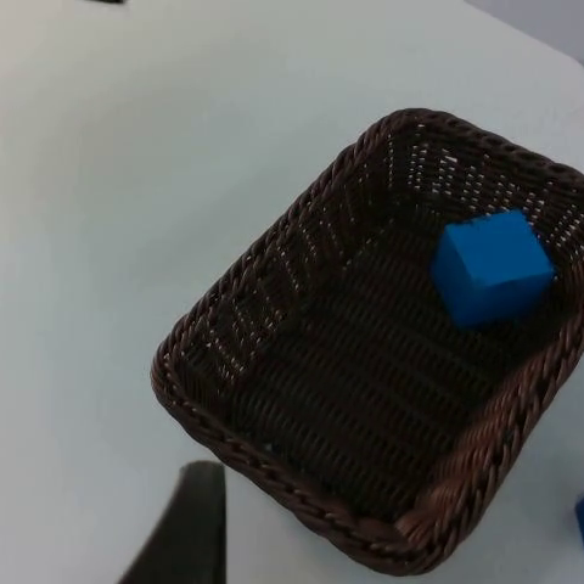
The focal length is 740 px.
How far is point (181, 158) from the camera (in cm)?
61.7
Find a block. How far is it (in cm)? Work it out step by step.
Position in the image: (490, 267)
Edge pixels: (435, 282), (547, 254)
Span in pixels = sqrt((547 - 435)**2 + (282 - 254)**2) = 115 px
Real span ~ 7.1 cm
Distance = focal length * real span / span in pixels = 740 * 7.1 / 115 = 45.7 cm
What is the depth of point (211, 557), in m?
0.085
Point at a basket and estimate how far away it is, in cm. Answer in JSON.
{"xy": [235, 305], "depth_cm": 46.1}
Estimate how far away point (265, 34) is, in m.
0.701
